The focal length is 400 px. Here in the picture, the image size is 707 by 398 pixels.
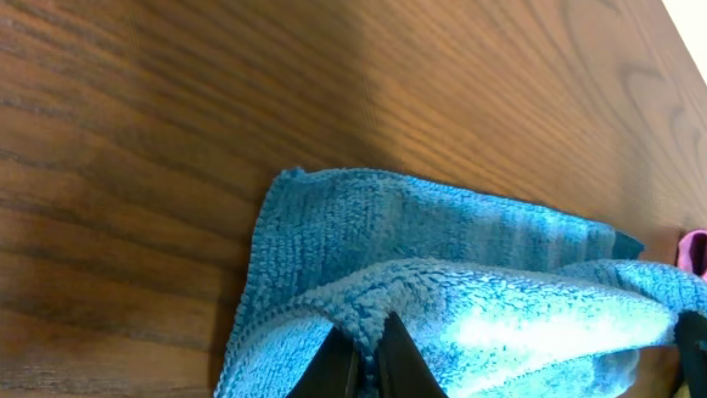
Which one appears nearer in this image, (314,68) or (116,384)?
(116,384)

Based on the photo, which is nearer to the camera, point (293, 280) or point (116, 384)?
point (116, 384)

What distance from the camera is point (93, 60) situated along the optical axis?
99mm

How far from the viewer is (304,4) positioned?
0.435 ft

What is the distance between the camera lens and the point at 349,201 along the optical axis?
141 mm

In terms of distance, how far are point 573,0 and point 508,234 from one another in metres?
0.16

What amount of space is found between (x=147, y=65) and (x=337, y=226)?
75mm

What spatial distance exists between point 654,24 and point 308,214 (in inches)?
15.19

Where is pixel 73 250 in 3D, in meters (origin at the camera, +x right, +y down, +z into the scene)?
(-0.069, 0.013, 0.099)

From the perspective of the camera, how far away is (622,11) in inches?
11.65

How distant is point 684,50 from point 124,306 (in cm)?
53.6

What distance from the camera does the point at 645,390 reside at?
1.145 feet

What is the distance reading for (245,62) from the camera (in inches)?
4.80

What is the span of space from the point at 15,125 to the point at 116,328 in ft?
0.18

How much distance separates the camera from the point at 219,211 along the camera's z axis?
0.12 meters

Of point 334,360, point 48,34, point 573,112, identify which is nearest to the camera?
point 334,360

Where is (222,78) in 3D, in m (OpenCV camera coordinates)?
(-0.039, -0.036, 0.118)

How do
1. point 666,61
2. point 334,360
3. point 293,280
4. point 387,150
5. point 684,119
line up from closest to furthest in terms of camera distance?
point 334,360 < point 293,280 < point 387,150 < point 666,61 < point 684,119

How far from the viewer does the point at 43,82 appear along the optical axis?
9.3 cm

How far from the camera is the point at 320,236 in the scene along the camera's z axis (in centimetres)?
13.5

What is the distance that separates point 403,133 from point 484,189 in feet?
0.21

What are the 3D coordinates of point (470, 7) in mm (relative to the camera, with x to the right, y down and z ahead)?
(56, -91, 185)

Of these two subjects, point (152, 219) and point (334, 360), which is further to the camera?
point (152, 219)
